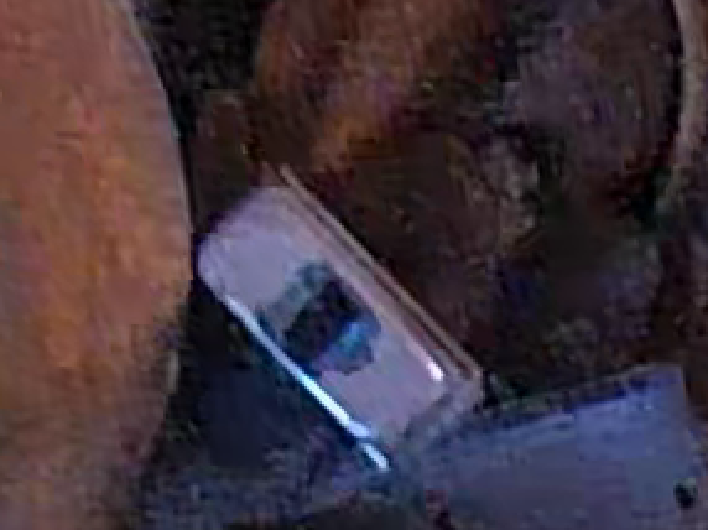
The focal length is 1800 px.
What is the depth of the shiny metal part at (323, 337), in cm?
42.9
